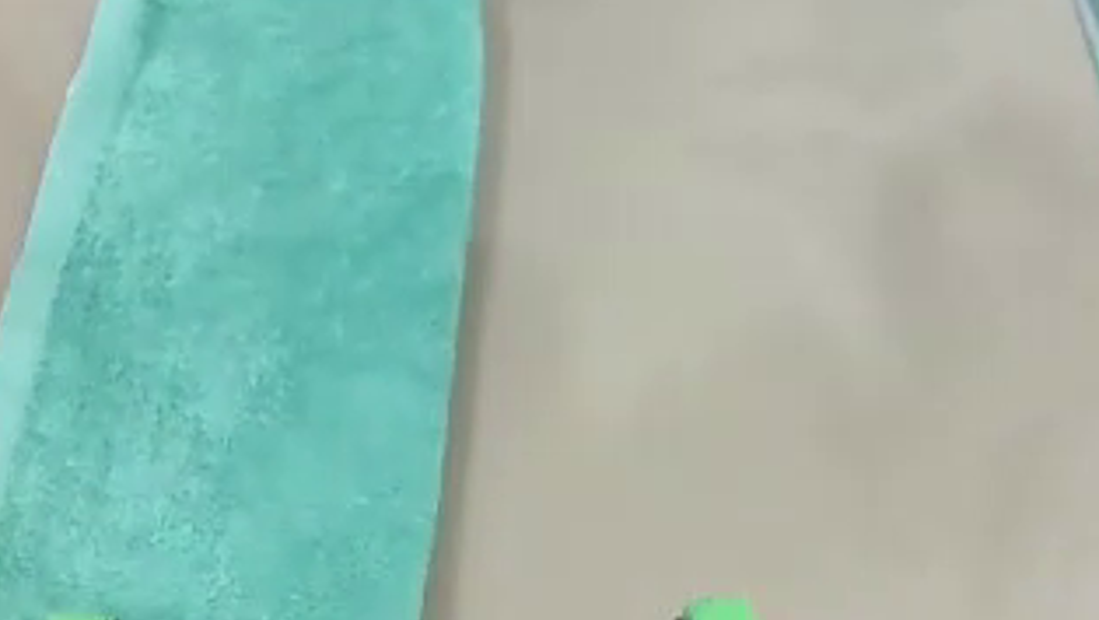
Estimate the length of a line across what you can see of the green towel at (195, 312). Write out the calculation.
Actual span ≈ 17.9 cm
Edge pixels: (10, 285), (453, 350)
Span in the image = √((453 - 10)² + (350 - 285)²) = 448 px
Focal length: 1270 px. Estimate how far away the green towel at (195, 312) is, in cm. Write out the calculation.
Depth = focal length × actual span / span in the image = 1270 × 17.9 / 448 = 50.7 cm
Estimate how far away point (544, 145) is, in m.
0.53
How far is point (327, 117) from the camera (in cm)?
52.9
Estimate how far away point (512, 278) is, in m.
0.50
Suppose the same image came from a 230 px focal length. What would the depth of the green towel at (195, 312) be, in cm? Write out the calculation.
Depth = focal length × actual span / span in the image = 230 × 17.9 / 448 = 9.2 cm
